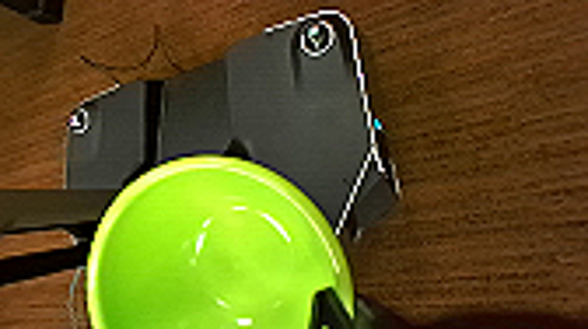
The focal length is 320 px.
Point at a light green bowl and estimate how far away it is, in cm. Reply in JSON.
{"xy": [218, 253], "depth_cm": 16.4}
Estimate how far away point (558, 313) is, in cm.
62.8
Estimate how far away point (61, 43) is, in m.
1.098
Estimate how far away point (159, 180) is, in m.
0.141
